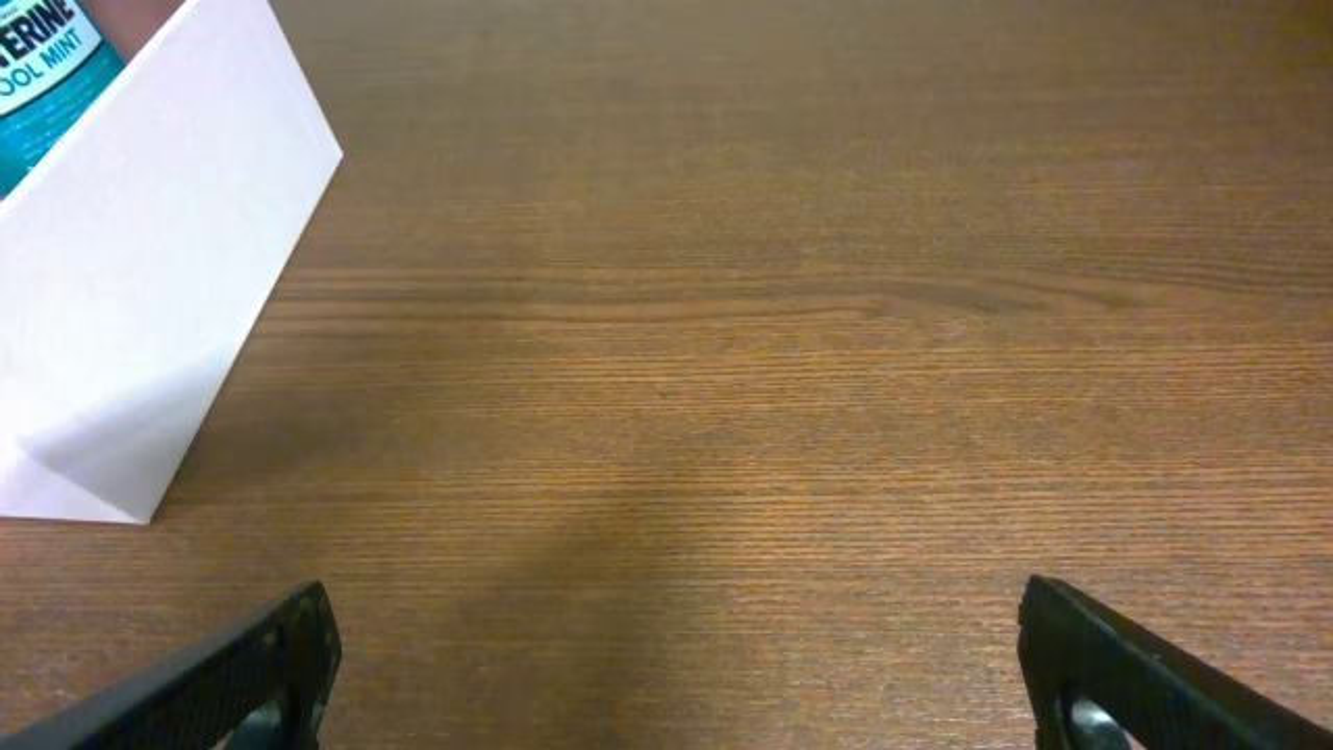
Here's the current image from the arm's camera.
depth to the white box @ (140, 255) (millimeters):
205
